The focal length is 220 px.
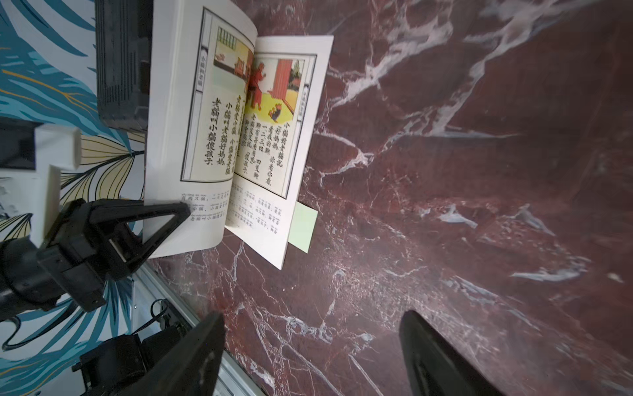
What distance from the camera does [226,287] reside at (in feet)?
1.221

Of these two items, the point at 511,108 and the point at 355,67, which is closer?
the point at 511,108

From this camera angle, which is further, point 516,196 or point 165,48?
point 165,48

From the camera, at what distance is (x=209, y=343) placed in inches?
3.26

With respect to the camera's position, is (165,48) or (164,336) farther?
(164,336)

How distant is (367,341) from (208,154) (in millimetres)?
255

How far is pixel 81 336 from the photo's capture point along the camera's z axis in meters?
0.580

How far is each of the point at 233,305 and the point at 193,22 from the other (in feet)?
1.162

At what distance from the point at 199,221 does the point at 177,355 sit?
226 mm

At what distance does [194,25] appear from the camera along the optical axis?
0.210 metres

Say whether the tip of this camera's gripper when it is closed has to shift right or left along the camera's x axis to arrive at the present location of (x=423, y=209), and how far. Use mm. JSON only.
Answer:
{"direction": "right", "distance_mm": 96}

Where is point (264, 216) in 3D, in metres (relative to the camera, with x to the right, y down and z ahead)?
(-0.064, 0.029, 0.306)

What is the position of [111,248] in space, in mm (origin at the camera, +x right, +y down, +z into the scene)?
(-186, 47, 207)

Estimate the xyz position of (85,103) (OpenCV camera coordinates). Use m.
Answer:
(-0.500, -0.186, 0.490)

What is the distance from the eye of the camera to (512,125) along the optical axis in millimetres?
155

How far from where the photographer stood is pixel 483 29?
0.529 ft

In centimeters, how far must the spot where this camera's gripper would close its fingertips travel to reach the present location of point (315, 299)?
18.2

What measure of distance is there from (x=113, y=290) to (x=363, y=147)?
2.538 feet

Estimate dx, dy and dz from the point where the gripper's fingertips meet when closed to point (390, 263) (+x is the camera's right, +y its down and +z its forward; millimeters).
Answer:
(74, 10, 115)

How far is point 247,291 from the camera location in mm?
340

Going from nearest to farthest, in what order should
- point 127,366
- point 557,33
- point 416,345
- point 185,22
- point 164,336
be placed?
point 416,345, point 557,33, point 185,22, point 127,366, point 164,336

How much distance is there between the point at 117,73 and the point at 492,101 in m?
0.557

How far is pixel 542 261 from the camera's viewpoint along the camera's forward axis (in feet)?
0.493

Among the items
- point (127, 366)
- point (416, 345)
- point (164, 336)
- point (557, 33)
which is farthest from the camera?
point (164, 336)

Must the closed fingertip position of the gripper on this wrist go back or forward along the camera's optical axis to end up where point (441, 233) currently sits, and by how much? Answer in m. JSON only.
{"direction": "forward", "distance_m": 0.089}

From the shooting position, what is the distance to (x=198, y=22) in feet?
0.694
